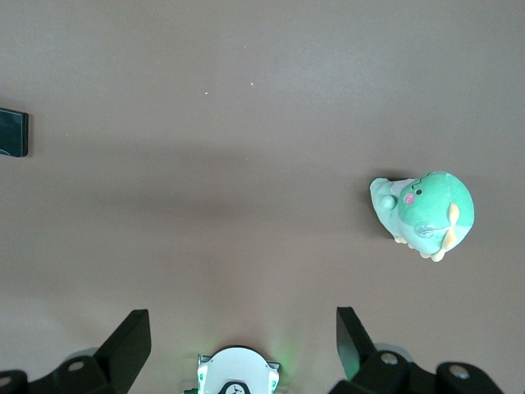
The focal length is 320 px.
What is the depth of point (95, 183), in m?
0.620
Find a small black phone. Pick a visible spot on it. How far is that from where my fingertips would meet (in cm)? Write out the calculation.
Where the fingertips would meet: pixel (243, 313), depth ≈ 16.4 cm
Small black phone: pixel (13, 121), depth ≈ 57.2 cm
Ahead = object depth - fingertip depth = 57.2 - 16.4 = 40.8 cm
Right of the fingertips ≈ -44.6 cm
Down from the fingertips ≈ -20.0 cm
Straight-line distance = sqrt(ahead^2 + right^2 + down^2) = sqrt(40.8^2 + (-44.6)^2 + (-20.0)^2) = 63.7 cm
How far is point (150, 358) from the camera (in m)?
0.737
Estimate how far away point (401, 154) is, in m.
0.593
